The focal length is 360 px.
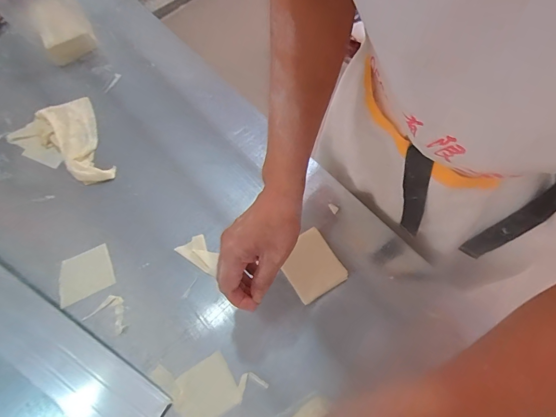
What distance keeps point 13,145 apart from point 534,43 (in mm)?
870

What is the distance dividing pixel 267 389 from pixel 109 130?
1.897 ft

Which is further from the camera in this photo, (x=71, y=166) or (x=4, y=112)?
(x=4, y=112)

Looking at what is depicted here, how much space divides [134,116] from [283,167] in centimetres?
51.7

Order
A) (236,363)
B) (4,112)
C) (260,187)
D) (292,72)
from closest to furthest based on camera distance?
(292,72) → (236,363) → (260,187) → (4,112)

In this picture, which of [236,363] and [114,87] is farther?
[114,87]

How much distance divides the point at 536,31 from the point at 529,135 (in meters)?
0.07

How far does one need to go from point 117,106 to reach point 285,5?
535 mm

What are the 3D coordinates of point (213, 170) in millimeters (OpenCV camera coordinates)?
(-121, -71, 691)

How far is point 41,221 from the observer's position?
661 millimetres

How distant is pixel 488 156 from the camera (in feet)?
0.86

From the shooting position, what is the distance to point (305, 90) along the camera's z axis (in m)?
0.39

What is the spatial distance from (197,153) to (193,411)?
44.6 cm

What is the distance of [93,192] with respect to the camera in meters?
0.68

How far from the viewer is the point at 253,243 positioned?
0.39 m

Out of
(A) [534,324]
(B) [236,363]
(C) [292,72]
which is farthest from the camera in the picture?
(B) [236,363]

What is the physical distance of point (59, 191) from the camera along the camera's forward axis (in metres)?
0.69

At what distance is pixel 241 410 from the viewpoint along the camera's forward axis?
0.49 meters

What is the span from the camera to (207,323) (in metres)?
0.55

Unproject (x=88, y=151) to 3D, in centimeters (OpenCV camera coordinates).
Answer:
(-36.0, -10.8, 71.9)

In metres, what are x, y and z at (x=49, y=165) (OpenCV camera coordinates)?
(-0.429, -0.081, 0.718)

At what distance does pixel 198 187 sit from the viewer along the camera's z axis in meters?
0.68
